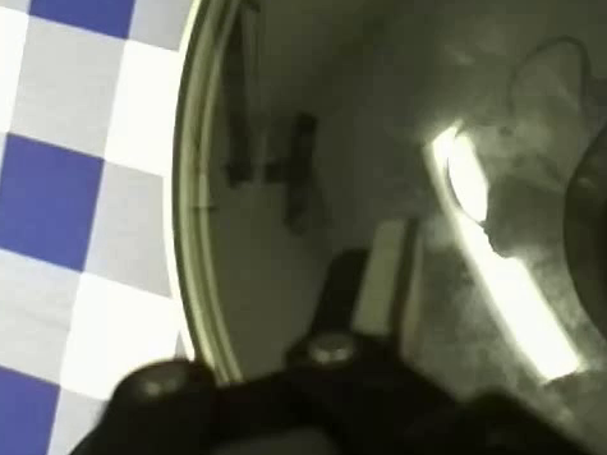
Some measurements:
Checking: how far is the spot at (x=594, y=19) from my camera right now in cm? Reply in plain English. Answer: The spot at (x=594, y=19) has a depth from the camera of 28.7 centimetres.
Tell me the distance from the camera to the spot at (x=69, y=299). (Unit: cm) Reply in plain English. Answer: Seen from the camera, the spot at (x=69, y=299) lies at a depth of 38.0 centimetres.
which one is more distant the spot at (x=574, y=1) or the spot at (x=173, y=129)
Reply in plain English. Answer: Between the spot at (x=574, y=1) and the spot at (x=173, y=129), the greater distance from the camera belongs to the spot at (x=574, y=1).
How far off is the spot at (x=495, y=36) from whoever took this picture in cm? Reply in plain English. Answer: The spot at (x=495, y=36) has a depth from the camera of 29.6 centimetres.
which one closer to camera, the spot at (x=169, y=348) or the spot at (x=335, y=216)? Reply in plain English. Answer: When the spot at (x=169, y=348) and the spot at (x=335, y=216) are compared by distance to the camera, the closer is the spot at (x=335, y=216).
Find the distance between the spot at (x=169, y=348) and the spot at (x=173, y=129). (Unit: cm) Reply in plain English. Answer: The real-world distance between the spot at (x=169, y=348) and the spot at (x=173, y=129) is approximately 15.2 centimetres.
